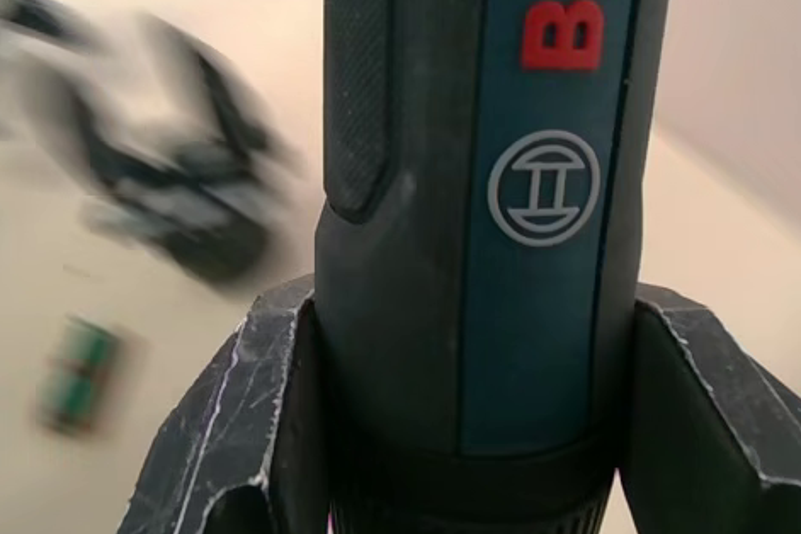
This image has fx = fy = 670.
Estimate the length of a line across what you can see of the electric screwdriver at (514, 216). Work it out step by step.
Physical size ≈ 3.3 cm
Edges: (323, 211), (640, 220)
Size in the image = √((640 - 323)² + (220 - 211)²) = 317 px
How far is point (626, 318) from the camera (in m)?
0.074
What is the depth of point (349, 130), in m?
0.067
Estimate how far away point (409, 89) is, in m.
0.062
